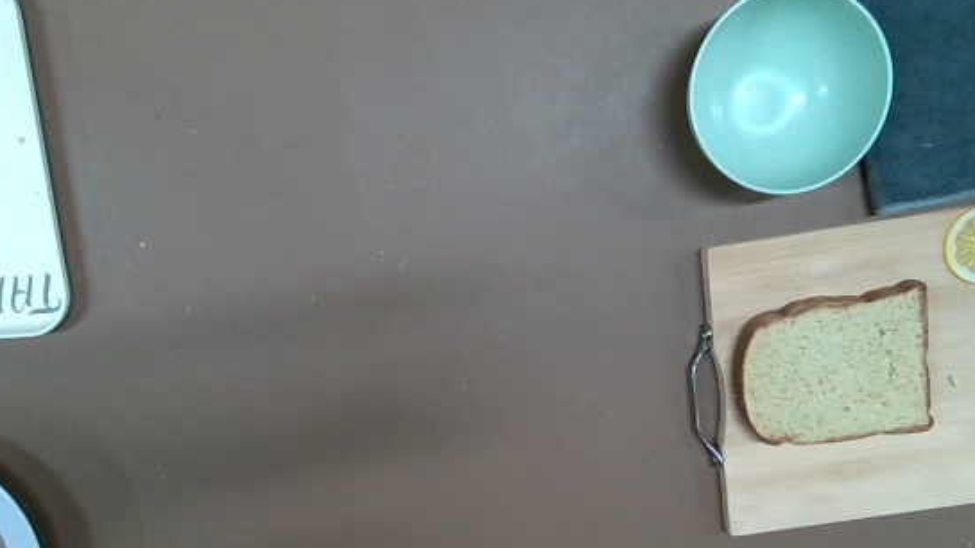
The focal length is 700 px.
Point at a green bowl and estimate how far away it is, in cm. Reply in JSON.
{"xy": [789, 85], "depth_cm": 48.8}
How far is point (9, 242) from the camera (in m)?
0.53
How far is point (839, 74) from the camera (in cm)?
47.1
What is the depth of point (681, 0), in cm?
48.8
